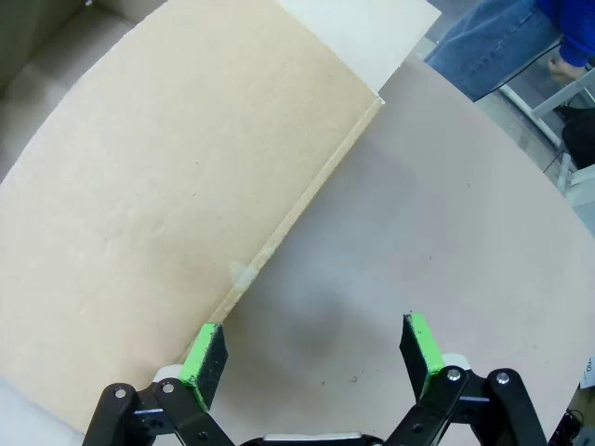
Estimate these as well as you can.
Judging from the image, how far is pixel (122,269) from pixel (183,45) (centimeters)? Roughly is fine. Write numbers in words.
Ten centimetres
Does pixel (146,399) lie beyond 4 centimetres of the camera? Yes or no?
Yes
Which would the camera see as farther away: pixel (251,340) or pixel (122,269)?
Pixel (251,340)
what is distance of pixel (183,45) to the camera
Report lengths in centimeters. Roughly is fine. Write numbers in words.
Thirteen centimetres
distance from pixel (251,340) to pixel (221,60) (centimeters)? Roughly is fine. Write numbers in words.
Twenty centimetres
